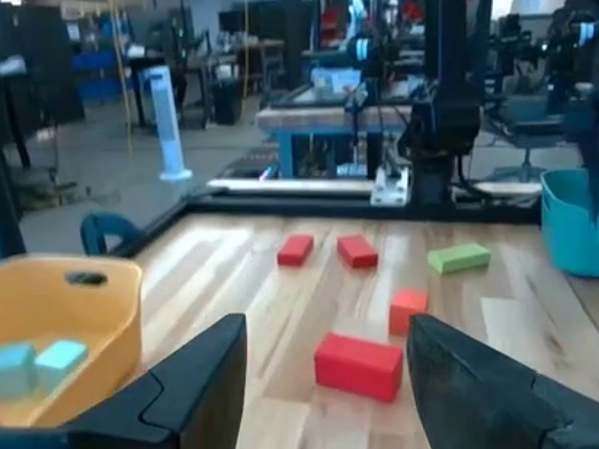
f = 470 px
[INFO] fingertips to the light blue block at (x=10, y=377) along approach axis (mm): 205
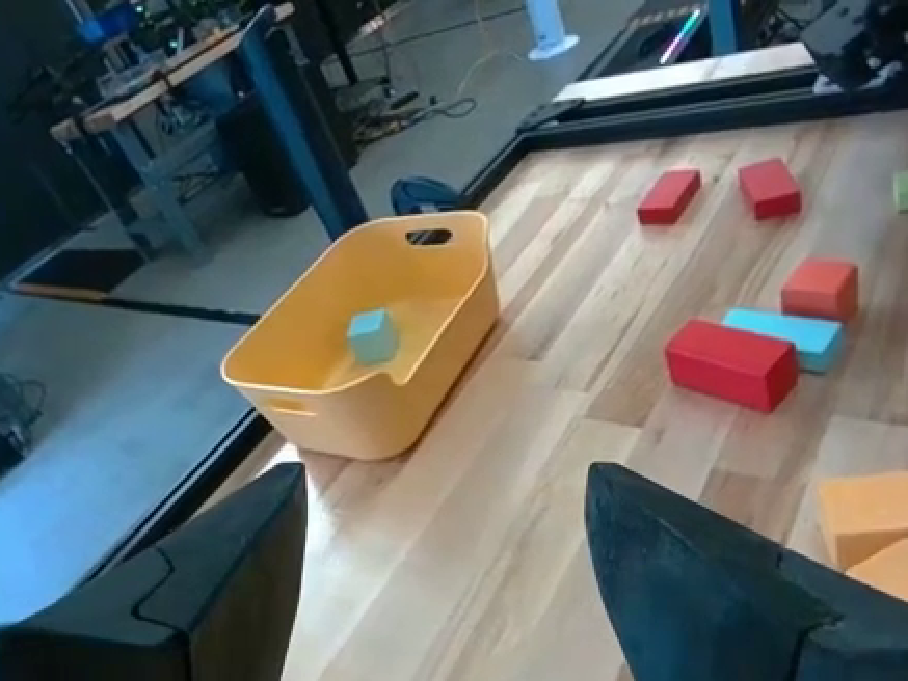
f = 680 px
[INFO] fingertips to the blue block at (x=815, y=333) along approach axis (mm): 257
